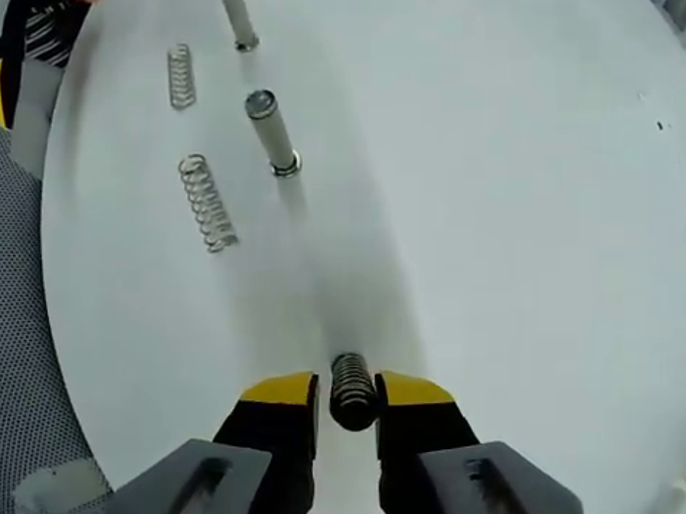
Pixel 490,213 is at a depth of 14.8 cm.
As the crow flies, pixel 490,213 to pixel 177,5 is 29.7 cm.
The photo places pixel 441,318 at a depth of 14.1 cm.
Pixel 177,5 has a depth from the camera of 16.7 cm.
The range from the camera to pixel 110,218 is 14.5 cm.
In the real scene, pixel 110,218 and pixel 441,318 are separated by 19.6 cm, point to point.
